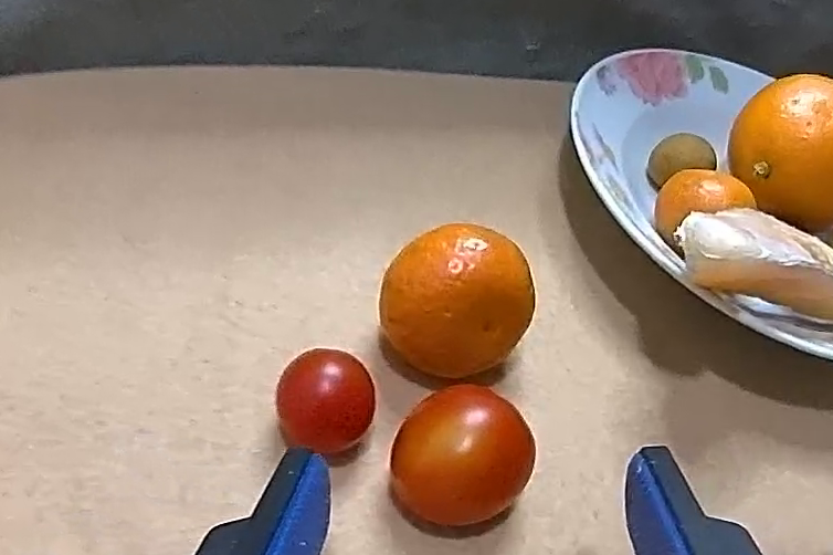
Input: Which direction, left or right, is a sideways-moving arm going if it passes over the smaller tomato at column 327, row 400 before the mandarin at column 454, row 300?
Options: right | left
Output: right
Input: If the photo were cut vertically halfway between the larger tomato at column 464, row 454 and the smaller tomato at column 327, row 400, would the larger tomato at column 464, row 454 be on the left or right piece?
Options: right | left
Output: right
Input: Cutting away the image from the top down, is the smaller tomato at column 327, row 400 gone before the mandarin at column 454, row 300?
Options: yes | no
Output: no
